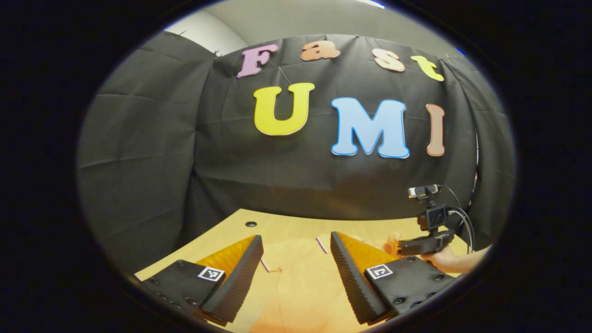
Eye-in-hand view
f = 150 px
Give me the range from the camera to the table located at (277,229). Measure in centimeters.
63.3 cm
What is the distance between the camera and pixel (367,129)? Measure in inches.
25.3 in
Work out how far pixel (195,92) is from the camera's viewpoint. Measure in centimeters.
85.7 cm
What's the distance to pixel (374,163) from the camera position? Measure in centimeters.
65.2 cm
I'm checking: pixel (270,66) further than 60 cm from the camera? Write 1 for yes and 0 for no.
1
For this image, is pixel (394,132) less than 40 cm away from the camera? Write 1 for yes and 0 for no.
0
